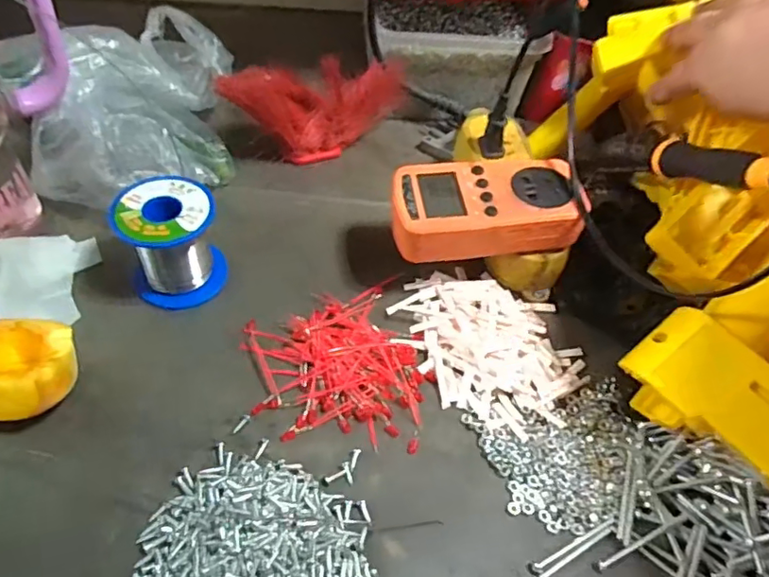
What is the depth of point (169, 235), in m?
0.347
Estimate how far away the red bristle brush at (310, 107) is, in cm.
47.5
